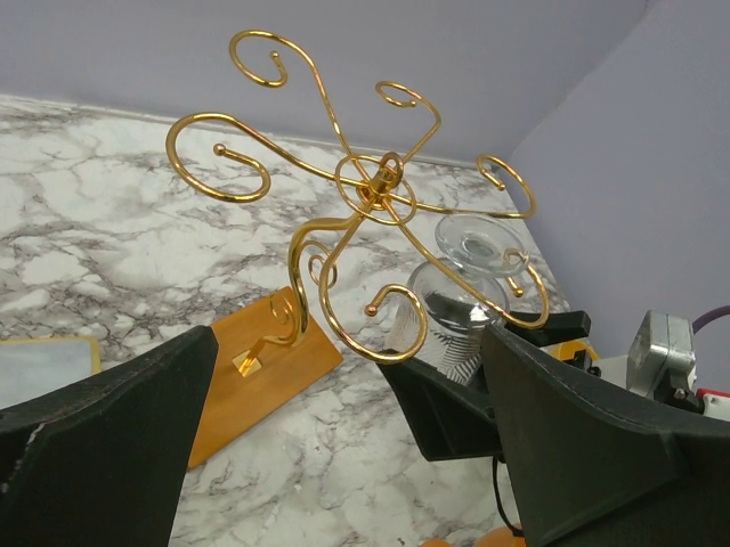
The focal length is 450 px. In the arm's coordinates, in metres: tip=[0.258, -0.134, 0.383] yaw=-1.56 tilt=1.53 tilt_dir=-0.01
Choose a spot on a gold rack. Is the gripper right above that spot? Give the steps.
Gold rack: pixel (376, 194)
Spot straight below the gripper: (184, 515)
Offset right in the image: about 0.034 m
Offset up in the image: about 0.131 m
Image right, in the arm's axes = (cos(yaw), sin(yaw)) = (cos(-1.56), sin(-1.56)) = (0.011, -1.000)
Image up, in the arm's axes = (-sin(yaw), cos(yaw)) = (1.000, 0.011)
Move = offset right * image right + offset up * image up = 0.034 * (0.011, -1.000) + 0.131 * (1.000, 0.011) = (0.131, -0.033) m
New position = tip + move = (0.258, -0.134) + (0.131, -0.033) = (0.389, -0.167) m
Length of the move = sqrt(0.131^2 + (-0.033)^2) = 0.135 m
Lined up (within 0.02 m)? 0.135 >= 0.02, so no
